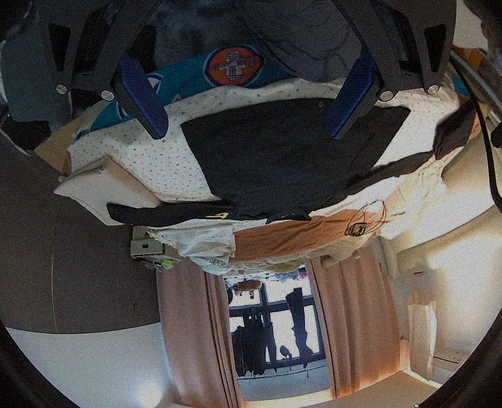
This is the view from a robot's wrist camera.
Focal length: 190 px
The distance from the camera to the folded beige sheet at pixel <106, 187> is 45.0 cm.
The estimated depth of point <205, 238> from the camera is 102.8 cm.
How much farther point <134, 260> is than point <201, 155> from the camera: 114.4 cm.
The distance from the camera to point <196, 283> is 177.0 cm.
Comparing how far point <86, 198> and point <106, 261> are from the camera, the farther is point <106, 261>.
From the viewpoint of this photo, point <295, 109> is 36.2 cm away.
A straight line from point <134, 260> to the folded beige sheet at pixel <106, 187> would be 150.0 cm long.
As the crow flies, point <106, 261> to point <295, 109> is 181.5 cm.
